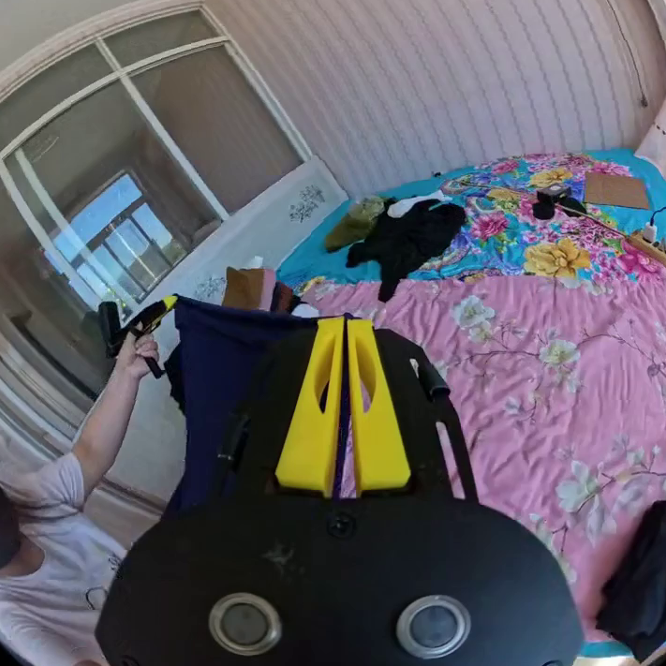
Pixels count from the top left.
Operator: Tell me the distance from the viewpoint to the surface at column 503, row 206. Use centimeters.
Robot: 92.2 cm
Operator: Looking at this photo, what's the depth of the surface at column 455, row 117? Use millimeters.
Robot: 1184 mm
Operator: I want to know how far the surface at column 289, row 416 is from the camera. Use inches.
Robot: 3.0 in
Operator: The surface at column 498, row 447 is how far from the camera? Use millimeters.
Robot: 432 mm
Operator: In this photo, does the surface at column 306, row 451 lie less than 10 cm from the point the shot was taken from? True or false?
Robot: True
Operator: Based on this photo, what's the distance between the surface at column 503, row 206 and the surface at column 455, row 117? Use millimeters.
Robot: 819 mm
